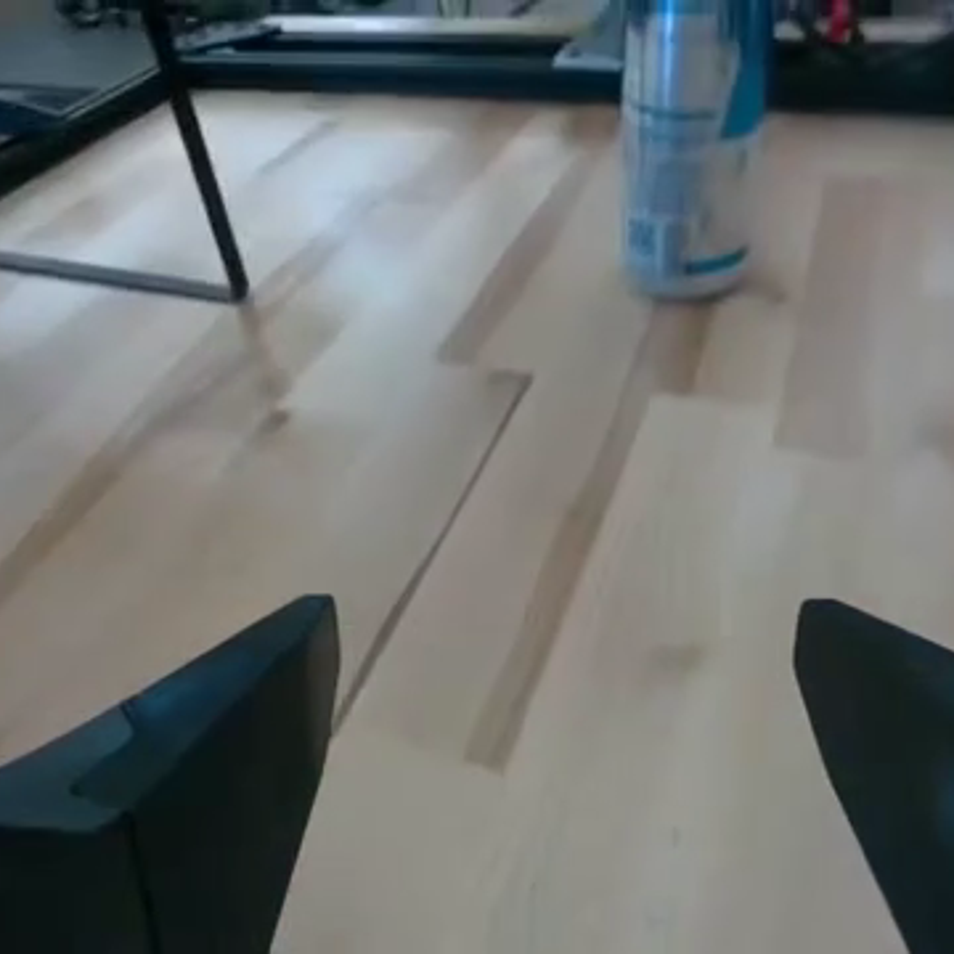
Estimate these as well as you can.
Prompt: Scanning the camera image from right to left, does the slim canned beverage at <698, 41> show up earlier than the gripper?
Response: Yes.

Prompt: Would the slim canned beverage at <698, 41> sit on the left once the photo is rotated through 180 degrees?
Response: Yes.

